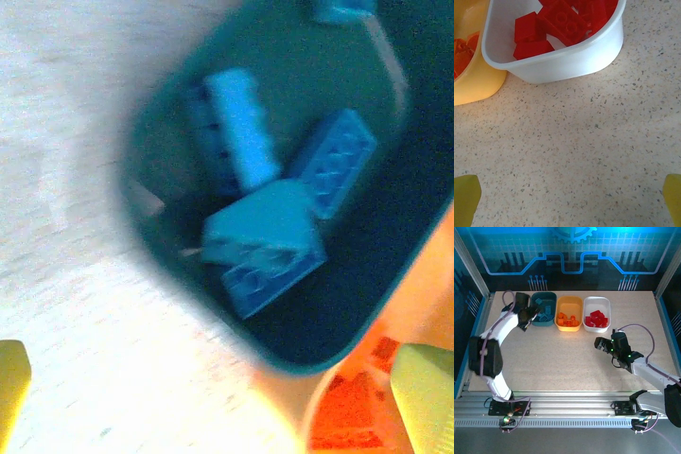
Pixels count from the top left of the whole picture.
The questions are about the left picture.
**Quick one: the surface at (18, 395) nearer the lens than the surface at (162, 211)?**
Yes

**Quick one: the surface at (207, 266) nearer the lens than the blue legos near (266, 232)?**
No

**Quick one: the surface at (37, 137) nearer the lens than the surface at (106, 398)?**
Yes

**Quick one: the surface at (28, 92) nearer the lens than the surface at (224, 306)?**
Yes

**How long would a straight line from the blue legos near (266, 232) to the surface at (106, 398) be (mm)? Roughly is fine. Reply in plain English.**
Around 131 mm, point to point.

